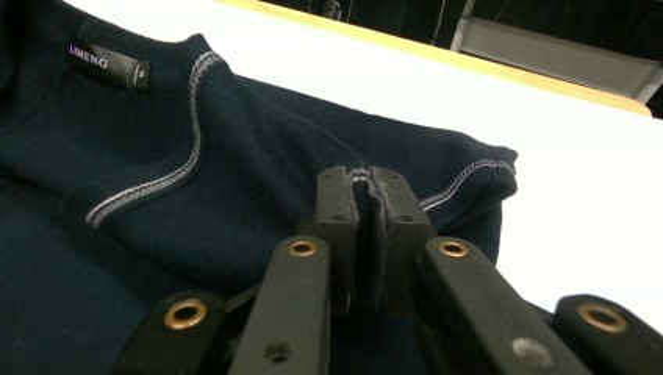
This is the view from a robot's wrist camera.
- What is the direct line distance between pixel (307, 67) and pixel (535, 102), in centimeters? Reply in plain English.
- That's roughly 23.2 centimeters.
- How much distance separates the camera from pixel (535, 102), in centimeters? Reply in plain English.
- That's 33.4 centimeters.
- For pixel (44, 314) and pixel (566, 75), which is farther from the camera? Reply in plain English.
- Pixel (566, 75) is the more distant one.
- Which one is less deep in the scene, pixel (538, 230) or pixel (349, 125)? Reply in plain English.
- Pixel (538, 230) is nearer the lens.
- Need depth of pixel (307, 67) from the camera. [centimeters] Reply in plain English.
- It's 35.6 centimeters away.
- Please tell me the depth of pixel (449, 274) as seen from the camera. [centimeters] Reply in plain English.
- About 6.5 centimeters from the camera.
